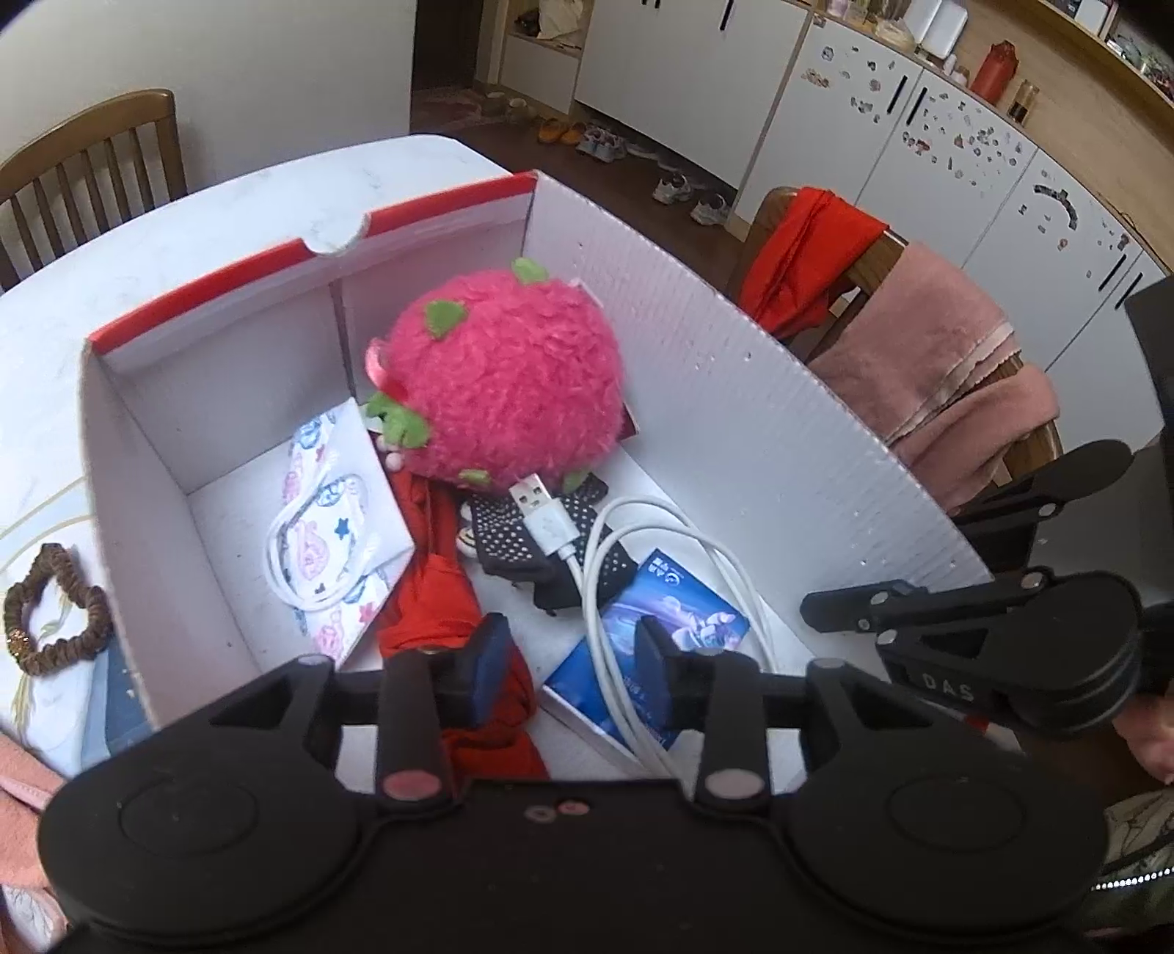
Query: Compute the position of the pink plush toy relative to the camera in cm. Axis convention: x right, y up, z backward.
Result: (-2.5, 3.8, -16.2)
